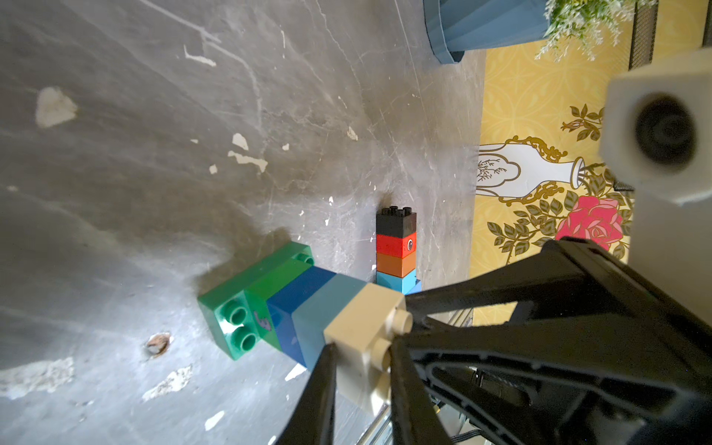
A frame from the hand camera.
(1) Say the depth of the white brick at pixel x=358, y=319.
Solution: approximately 10.0 centimetres
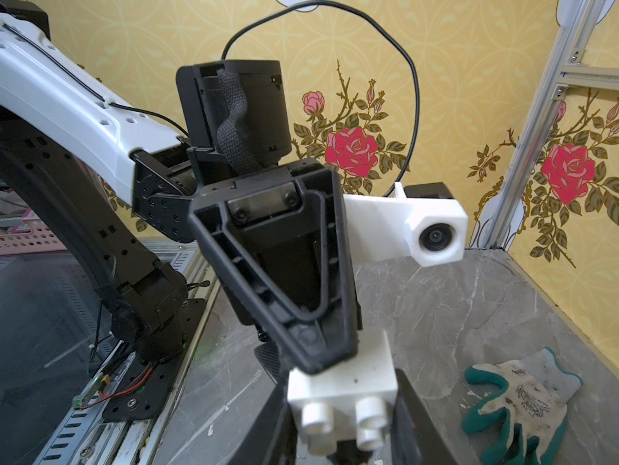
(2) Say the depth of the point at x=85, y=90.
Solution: approximately 24.3 centimetres
